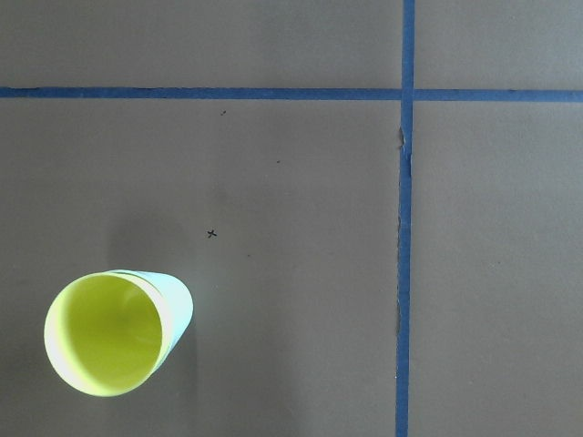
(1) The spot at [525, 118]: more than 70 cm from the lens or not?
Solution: No.
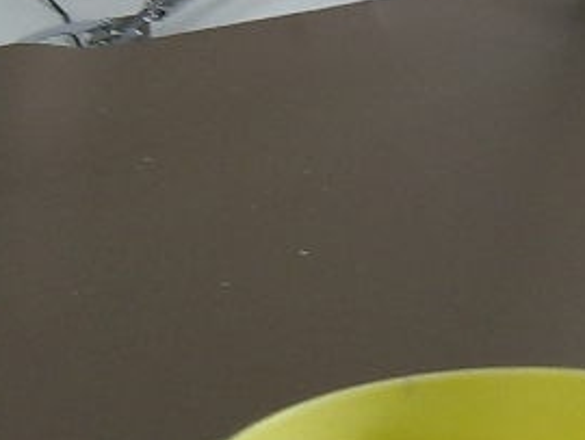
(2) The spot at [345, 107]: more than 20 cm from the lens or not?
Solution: Yes.
